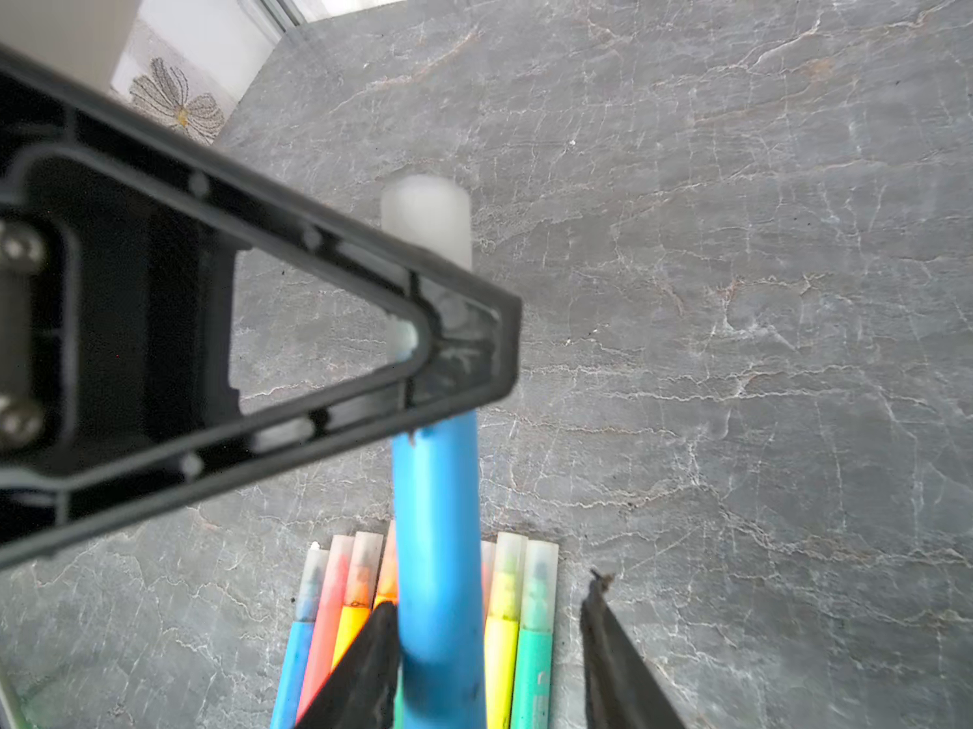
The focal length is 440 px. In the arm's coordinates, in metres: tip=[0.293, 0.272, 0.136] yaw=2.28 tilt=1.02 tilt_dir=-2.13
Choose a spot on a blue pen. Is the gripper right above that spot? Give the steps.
Blue pen: pixel (438, 593)
Where the gripper would land: (480, 626)
Gap right in the picture ≈ 0.000 m
Gap up in the picture ≈ 0.006 m
Picture right, in the arm's axes = (cos(yaw), sin(yaw)) = (cos(2.28), sin(2.28)) = (-0.651, 0.759)
Picture up, in the arm's axes = (-sin(yaw), cos(yaw)) = (-0.759, -0.651)
Move = gap right × picture right + gap up × picture up = 0.000 × (-0.651, 0.759) + 0.006 × (-0.759, -0.651) = (-0.005, -0.004) m
Target = tip + move = (0.293, 0.272) + (-0.005, -0.004) = (0.288, 0.268) m
Length of the move = √((-0.005)² + (-0.004)²) = 0.006 m
Lined up (within 0.02 m)? 0.006 < 0.02, so yes
